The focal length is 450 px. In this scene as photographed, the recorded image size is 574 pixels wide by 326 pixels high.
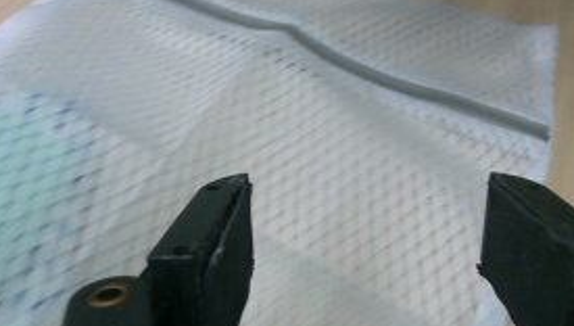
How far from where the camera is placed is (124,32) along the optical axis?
0.260 metres

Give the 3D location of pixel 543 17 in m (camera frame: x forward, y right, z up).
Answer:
(0.273, 0.163, 0.092)

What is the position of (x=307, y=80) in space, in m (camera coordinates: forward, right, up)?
(0.236, 0.011, 0.042)

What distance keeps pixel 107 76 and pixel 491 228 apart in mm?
205

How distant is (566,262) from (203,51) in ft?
0.712

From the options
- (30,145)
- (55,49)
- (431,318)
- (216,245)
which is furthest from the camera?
(55,49)

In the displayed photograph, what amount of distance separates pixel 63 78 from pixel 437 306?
20.4 centimetres

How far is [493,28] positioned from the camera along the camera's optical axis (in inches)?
10.49

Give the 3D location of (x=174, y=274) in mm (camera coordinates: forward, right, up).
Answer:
(69, -17, -17)

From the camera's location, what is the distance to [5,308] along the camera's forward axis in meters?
0.163

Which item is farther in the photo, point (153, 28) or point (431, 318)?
point (153, 28)

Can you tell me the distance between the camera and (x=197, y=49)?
0.825 ft

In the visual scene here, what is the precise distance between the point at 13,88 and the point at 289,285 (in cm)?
15.8

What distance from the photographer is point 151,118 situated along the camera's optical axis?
8.69 inches

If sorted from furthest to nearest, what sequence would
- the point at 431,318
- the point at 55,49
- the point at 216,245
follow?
the point at 55,49, the point at 431,318, the point at 216,245

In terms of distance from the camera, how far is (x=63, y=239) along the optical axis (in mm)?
180

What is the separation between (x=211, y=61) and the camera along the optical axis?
24.5 cm

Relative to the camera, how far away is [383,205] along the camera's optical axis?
193mm

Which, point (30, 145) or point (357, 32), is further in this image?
point (357, 32)

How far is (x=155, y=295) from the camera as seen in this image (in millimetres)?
70

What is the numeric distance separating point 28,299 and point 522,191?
6.44 inches

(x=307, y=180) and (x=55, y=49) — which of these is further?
(x=55, y=49)
